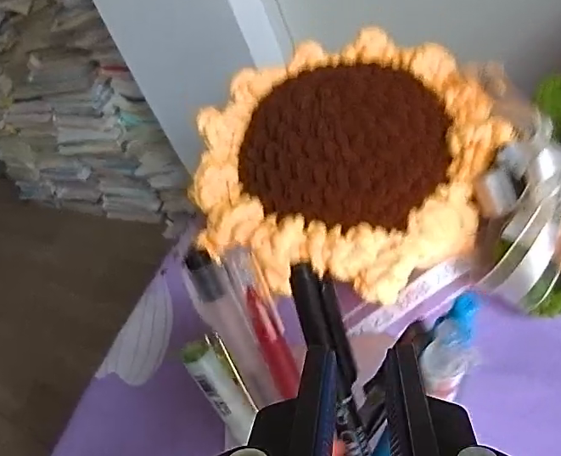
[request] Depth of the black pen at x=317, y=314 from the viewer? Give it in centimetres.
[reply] Approximately 15.7 cm
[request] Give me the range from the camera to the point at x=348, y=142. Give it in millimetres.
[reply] Approximately 273 mm
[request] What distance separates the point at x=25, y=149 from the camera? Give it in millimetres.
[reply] Approximately 1350 mm
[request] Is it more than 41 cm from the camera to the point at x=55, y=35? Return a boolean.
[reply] True
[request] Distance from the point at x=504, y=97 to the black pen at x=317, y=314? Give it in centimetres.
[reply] Approximately 17.9 cm
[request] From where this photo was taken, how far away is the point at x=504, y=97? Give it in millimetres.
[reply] Approximately 259 mm
